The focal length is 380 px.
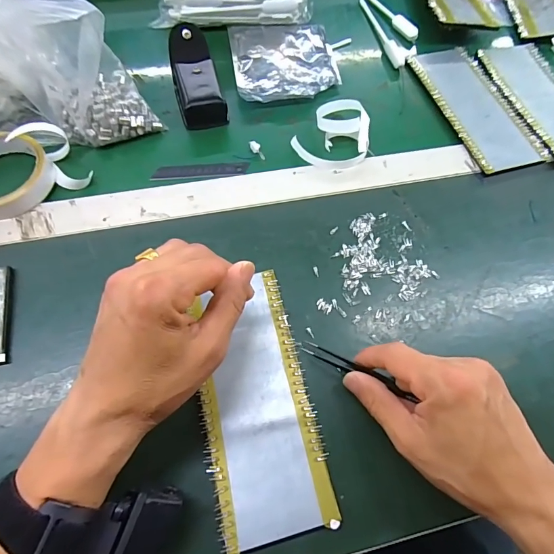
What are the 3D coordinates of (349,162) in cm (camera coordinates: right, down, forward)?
(7.8, -12.4, 40.8)

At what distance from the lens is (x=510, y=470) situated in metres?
0.224

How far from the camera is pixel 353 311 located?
0.338 meters

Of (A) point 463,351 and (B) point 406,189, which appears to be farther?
(B) point 406,189

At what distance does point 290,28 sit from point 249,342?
0.411 metres

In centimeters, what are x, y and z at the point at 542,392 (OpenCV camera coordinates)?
(22.5, 9.8, 31.9)

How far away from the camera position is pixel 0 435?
279 millimetres

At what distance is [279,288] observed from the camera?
338 mm

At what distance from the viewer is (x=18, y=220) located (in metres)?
0.353

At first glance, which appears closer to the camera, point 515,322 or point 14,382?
point 14,382

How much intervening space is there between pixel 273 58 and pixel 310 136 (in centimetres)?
11.2

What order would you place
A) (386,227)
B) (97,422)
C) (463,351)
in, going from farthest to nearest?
(386,227) → (463,351) → (97,422)

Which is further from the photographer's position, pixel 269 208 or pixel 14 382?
pixel 269 208

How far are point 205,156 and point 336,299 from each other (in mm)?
213

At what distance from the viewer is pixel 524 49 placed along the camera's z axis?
0.501 meters

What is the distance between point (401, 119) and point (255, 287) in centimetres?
27.7

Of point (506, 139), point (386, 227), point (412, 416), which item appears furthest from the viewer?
point (506, 139)

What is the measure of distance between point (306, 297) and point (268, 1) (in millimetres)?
381

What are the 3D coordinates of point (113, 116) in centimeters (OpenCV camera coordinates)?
(-16.7, -16.3, 38.5)

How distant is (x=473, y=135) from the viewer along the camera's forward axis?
0.428 meters

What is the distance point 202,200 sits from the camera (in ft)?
1.238

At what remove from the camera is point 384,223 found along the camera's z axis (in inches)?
15.01
